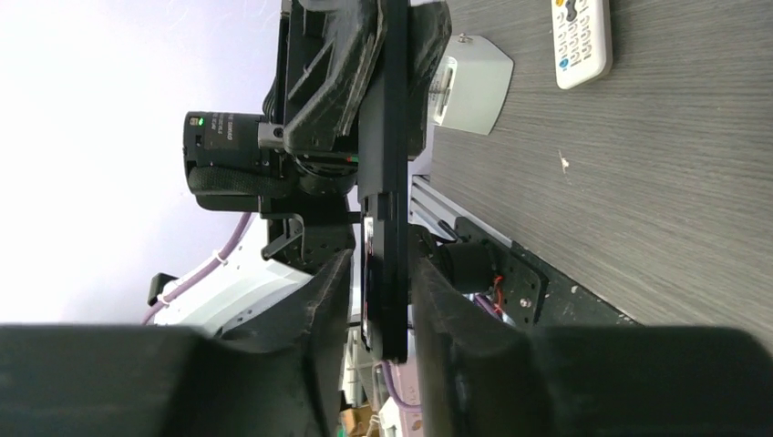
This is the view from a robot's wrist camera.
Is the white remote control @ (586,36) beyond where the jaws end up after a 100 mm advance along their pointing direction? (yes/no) Yes
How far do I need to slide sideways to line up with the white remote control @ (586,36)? That's 0.154 m to the right.
